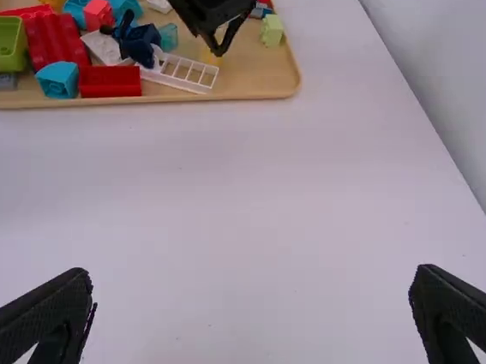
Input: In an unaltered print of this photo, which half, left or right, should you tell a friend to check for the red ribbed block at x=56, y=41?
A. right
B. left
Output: B.
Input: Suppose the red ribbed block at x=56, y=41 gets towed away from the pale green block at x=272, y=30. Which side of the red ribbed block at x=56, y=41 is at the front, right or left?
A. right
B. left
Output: B.
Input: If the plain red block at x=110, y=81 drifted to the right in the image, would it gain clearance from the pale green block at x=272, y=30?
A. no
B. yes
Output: A.
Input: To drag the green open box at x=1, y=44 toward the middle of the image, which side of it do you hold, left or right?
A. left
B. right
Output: B.
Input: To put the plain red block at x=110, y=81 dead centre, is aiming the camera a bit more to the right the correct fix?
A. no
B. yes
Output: A.
